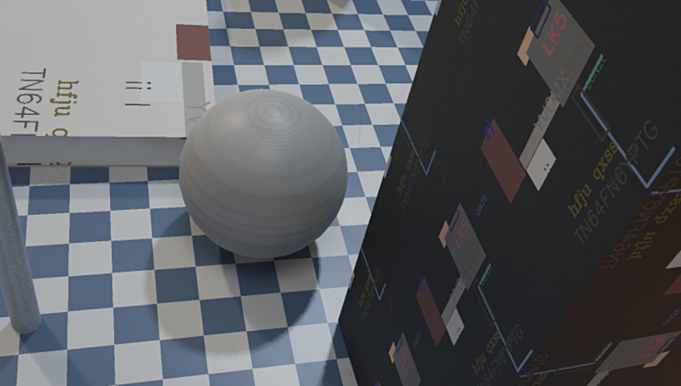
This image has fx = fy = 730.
Tell me the distance from the camera to point (36, 113). In m, please. Use a full sentence.
The range from the camera to point (36, 113) is 0.267 m.

Any idea how far the ball at (263, 173) is from point (644, 340) (m)? Use a full sentence.
Measured point to point, the ball at (263, 173) and point (644, 340) are 0.119 m apart.

camera to the ball at (263, 173) distance pls
In m, please. Use a full sentence.
Looking through the camera, the ball at (263, 173) is about 0.220 m away.

what is distance between point (534, 372) and point (103, 147)
In m, please. Use a full sentence.
The distance separating point (534, 372) and point (103, 147) is roughly 0.189 m.

From where this photo was taken, how far away is point (103, 147) (m)? Use a full sentence.
In this image, the depth of point (103, 147) is roughly 0.271 m.

Which is at a greater distance from the camera, point (445, 128) or point (534, 372)? Use a full sentence.
Measured from the camera, the farther of point (445, 128) and point (534, 372) is point (445, 128).

